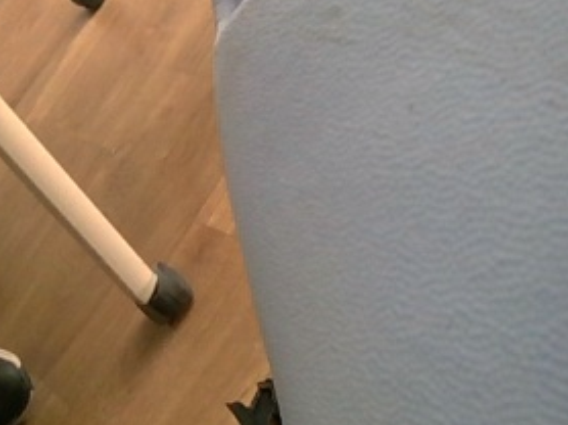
distance from camera to point column 139, row 186? Use a full sentence.
Point column 139, row 186 is at a depth of 92.8 cm.
Is the gap between the camera and point column 80, row 74 smaller than 80 cm?
nope
What's the range from the camera to point column 54, row 182? Use a full sentence.
Point column 54, row 182 appears at a camera distance of 64.9 cm.
Depth to point column 113, row 379, please. Use a full sentence.
Judging by eye, point column 113, row 379 is 78.9 cm from the camera.
Estimate the distance between the camera and point column 90, row 409. Use a full sentence.
The depth of point column 90, row 409 is 78.3 cm.
